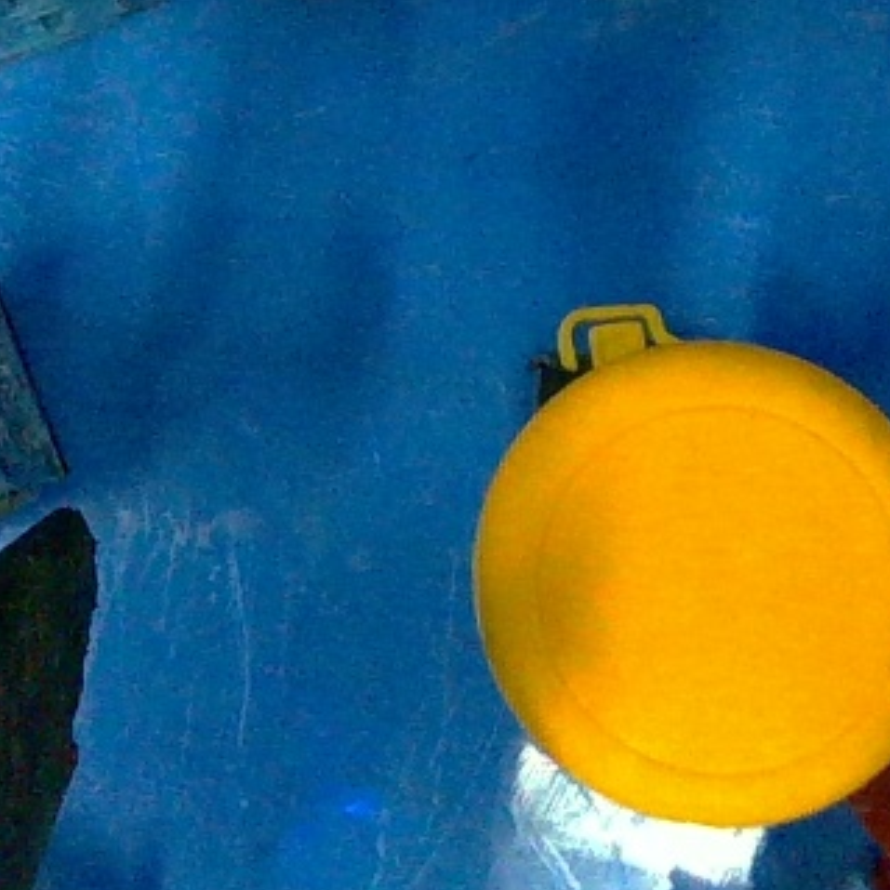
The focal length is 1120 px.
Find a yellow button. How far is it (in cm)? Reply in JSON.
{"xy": [715, 564], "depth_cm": 8.6}
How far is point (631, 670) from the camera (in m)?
0.085
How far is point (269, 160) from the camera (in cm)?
16.9
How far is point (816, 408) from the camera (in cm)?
8.7
